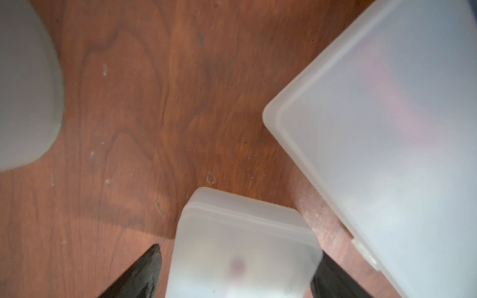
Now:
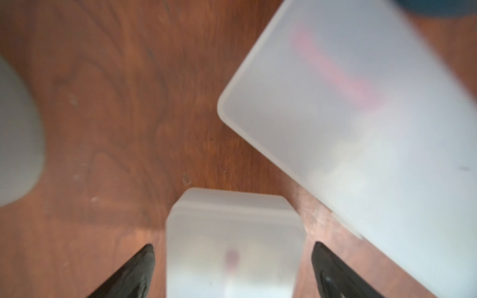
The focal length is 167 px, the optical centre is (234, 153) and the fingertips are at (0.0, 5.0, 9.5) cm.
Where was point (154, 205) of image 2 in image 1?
[171, 198]
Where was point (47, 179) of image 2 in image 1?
[60, 151]
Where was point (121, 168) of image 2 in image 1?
[143, 154]
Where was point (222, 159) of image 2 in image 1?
[253, 164]
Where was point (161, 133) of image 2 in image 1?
[194, 126]
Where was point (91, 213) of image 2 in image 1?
[101, 195]
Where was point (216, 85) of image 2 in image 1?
[264, 86]
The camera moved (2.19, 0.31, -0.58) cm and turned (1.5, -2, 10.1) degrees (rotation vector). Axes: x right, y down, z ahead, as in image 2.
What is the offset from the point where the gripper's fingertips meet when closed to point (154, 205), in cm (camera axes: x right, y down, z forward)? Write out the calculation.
Match in image 1: (171, 198)
Lens distortion: small
Without the rotation = (171, 198) rotated by (-1.5, 2, -10.1) degrees = (186, 212)
Disparity in x = 186 - 154 = 32 px
Pixels from centre = 186 - 234 = -48 px
Depth = (focal length * move right - pixels from centre * move ahead) / disparity = (167 * 2.19 - (-48) * (-0.58)) / 32 = (365.73 - 27.84) / 32 = 337.89 / 32 = 10.6 cm
Right of the camera: about -5.1 cm
Down from the camera: about 3.1 cm
Offset = (right, down, depth) - fingertips = (-5.1, 3.1, 10.6) - (0.0, 5.0, 9.5) = (-5.1, -1.9, 1.1) cm
If I closed now, would that point be between the fingertips? no
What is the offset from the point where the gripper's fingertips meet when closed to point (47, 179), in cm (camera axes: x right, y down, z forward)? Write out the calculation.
Match in image 1: (60, 151)
Lens distortion: small
Without the rotation = (60, 151) rotated by (-1.5, 2, -10.1) degrees = (74, 184)
Disparity in x = 74 - 47 = 27 px
Pixels from centre = 74 - 234 = -160 px
Depth = (focal length * move right - pixels from centre * move ahead) / disparity = (167 * 2.19 - (-160) * (-0.58)) / 27 = (365.73 - 92.8) / 27 = 272.93 / 27 = 10.1 cm
Right of the camera = (x - centre x) * depth / focal length = (47 - 234) * 10.1 / 167 = -11.3 cm
Down from the camera = (y - centre y) * depth / focal length = (179 - 153) * 10.1 / 167 = 1.6 cm
Offset = (right, down, depth) - fingertips = (-11.3, 1.6, 10.1) - (0.0, 5.0, 9.5) = (-11.3, -3.4, 0.6) cm
If I closed now, would that point be between the fingertips? no
